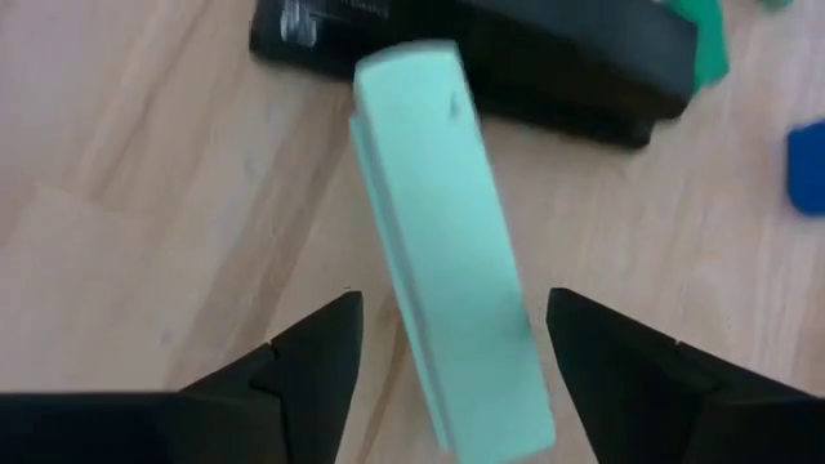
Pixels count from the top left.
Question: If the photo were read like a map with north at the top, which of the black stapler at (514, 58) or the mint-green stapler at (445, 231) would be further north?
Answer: the black stapler

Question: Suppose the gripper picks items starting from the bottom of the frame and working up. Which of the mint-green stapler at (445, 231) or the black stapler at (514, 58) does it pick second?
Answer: the black stapler

